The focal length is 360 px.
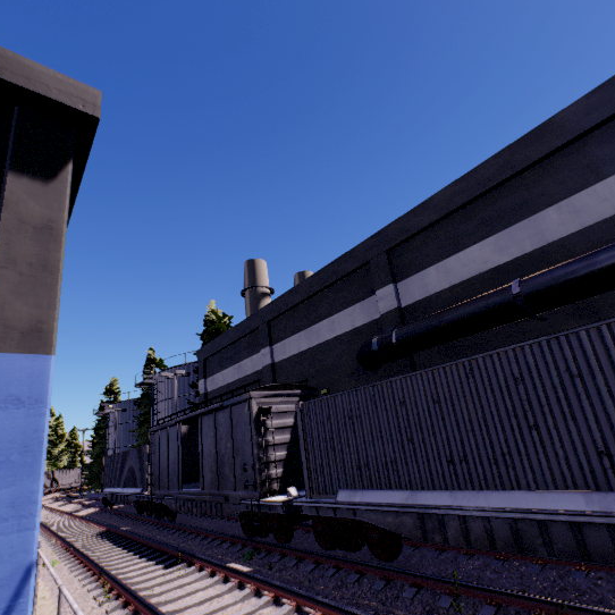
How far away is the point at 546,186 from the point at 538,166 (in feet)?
2.43

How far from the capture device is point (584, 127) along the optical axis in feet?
32.6

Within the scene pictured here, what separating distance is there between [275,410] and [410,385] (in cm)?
614

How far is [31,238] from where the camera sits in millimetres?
6664

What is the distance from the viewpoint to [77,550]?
1357 centimetres

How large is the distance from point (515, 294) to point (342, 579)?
26.9ft

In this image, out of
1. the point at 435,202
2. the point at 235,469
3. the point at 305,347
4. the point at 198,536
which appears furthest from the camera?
the point at 305,347

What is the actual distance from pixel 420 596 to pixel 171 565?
7.92 meters

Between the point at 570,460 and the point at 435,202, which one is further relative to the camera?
the point at 435,202

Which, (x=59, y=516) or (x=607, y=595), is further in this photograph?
(x=59, y=516)

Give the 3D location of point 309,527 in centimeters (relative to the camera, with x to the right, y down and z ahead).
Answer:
(8, 786, 1260)

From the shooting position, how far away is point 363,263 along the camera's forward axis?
15775 millimetres

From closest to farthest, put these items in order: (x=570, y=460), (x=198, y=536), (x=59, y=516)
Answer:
(x=570, y=460) < (x=198, y=536) < (x=59, y=516)

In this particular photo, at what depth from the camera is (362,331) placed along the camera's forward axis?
15601 millimetres

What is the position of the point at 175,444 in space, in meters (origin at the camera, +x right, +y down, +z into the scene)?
(-6.23, 6.51, 17.03)

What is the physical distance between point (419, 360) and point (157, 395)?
3102 centimetres

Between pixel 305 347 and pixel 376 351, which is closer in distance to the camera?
pixel 376 351

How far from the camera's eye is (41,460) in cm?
560

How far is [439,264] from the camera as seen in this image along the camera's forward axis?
13.1 meters

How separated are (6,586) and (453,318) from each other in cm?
1091

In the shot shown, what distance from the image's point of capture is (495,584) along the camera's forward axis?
256 inches

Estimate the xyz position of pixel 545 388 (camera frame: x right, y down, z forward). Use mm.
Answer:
(3956, 1361, 5896)

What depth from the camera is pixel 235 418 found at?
42.4 feet
